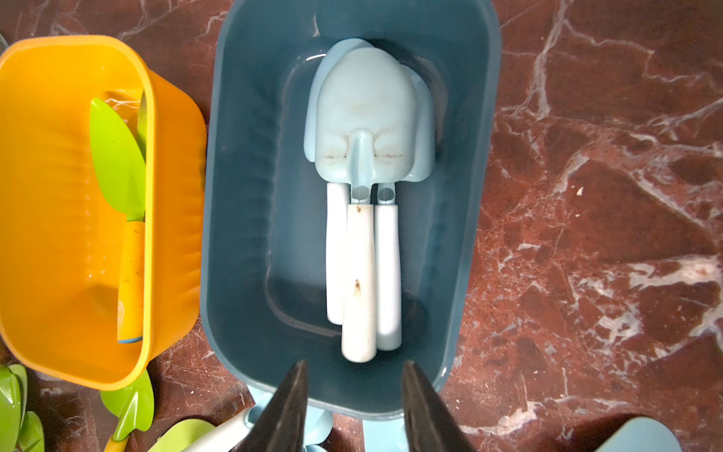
How far are the gripper fingertips from the pale handle at (360, 303)? Measure in centimetres. Roughly is fine. Don't use digits.
eight centimetres
Which way must you shift to be aligned with the shovel at (129, 402): left or right?
left
how far ahead along the gripper direction is the shovel at (129, 402)
Measure in centimetres. Roughly is fine. Don't use digits.
ten centimetres
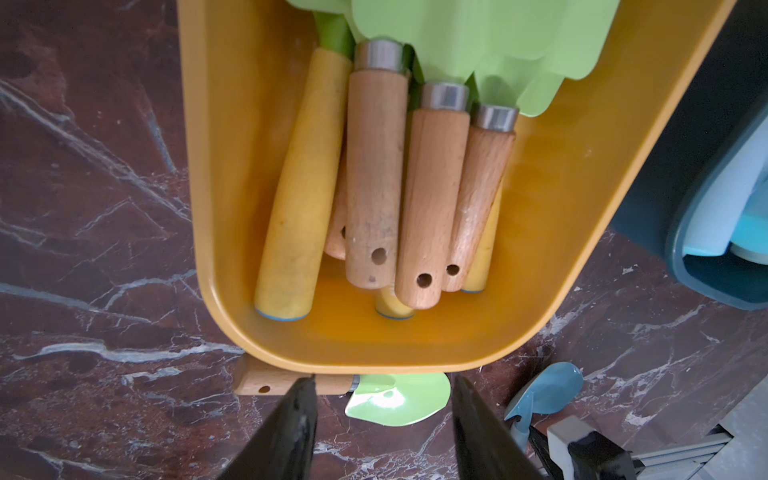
How far are the gripper fingertips from the yellow box at (582, 149)? Measure in centimetres. Roughly is fine. Don't use digits.
fourteen centimetres
